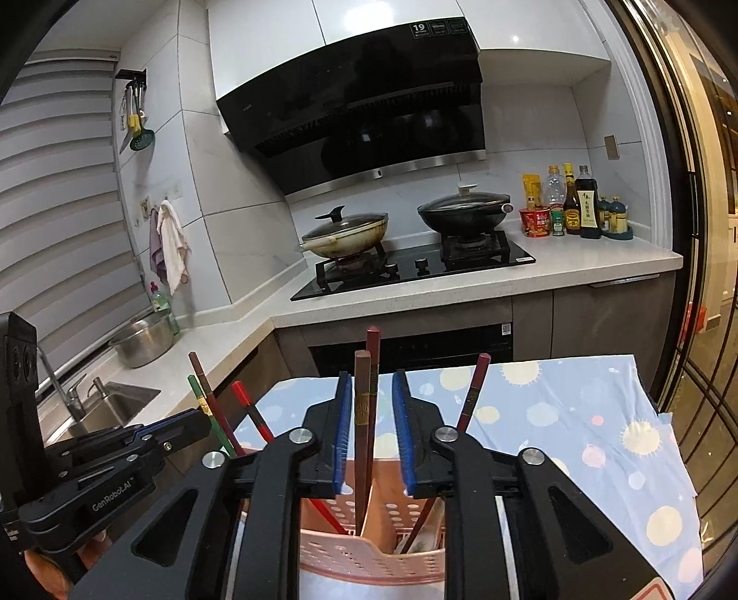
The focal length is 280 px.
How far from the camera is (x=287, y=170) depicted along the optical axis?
3.538 feet

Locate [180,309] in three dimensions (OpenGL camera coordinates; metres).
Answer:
(-0.724, 0.004, -0.916)

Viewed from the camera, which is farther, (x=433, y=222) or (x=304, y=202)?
(x=304, y=202)

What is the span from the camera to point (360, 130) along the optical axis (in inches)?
36.83

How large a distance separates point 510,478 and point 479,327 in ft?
2.30

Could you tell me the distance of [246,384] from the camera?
0.69m

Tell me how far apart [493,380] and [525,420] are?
0.10m

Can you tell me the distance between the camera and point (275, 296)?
1011 millimetres

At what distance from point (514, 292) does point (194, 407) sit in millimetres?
781

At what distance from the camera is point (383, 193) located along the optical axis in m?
1.17

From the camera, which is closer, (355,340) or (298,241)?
(355,340)

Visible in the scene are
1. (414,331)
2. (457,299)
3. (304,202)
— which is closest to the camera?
(457,299)

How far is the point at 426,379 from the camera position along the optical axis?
45.8 cm

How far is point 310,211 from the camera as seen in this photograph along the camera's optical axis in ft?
4.16

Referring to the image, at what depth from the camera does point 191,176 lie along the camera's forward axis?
2.288 ft

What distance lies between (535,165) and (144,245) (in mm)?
1648

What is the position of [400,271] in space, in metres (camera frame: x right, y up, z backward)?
(0.094, 0.122, -0.896)
